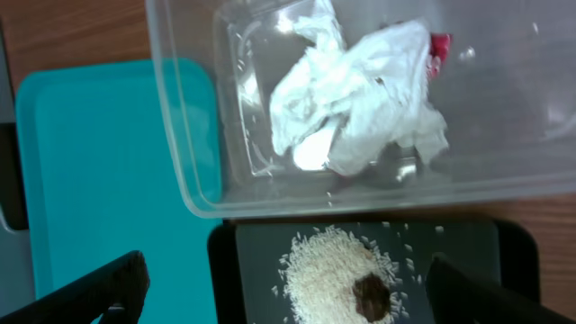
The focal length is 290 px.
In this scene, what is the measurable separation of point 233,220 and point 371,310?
0.162 metres

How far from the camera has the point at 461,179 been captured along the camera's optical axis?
25.1 centimetres

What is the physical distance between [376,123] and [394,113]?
14mm

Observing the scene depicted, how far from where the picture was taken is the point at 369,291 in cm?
26.8

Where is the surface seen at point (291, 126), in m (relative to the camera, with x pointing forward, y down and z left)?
(0.274, -0.032, -0.005)

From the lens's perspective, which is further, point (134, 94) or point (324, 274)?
point (134, 94)

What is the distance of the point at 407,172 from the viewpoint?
0.260 m

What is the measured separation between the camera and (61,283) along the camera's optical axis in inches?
16.39

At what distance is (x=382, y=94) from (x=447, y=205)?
122 millimetres

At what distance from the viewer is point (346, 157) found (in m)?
0.224

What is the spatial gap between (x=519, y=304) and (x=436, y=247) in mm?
223

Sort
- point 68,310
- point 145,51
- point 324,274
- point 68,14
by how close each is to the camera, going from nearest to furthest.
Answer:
point 68,310 → point 324,274 → point 145,51 → point 68,14

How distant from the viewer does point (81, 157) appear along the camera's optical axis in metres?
0.380

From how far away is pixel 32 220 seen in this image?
40.8cm

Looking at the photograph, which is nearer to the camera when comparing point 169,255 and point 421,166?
point 421,166

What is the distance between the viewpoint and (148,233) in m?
0.359

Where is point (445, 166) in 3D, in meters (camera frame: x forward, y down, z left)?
(0.251, 0.005, -0.139)

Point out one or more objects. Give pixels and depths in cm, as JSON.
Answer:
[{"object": "napkin", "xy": [361, 90], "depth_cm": 22.2}, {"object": "rice", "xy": [328, 261], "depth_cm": 29.1}]
